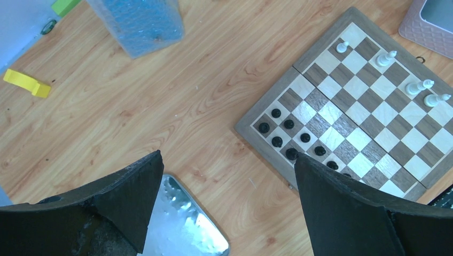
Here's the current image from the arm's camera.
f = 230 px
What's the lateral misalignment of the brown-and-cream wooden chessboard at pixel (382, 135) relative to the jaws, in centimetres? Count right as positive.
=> +24.4
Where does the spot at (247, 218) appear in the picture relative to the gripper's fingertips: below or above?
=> below
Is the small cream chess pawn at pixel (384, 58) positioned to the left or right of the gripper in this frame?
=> right
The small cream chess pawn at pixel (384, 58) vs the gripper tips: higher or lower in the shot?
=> higher
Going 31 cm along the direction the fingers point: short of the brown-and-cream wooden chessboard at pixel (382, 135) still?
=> nope
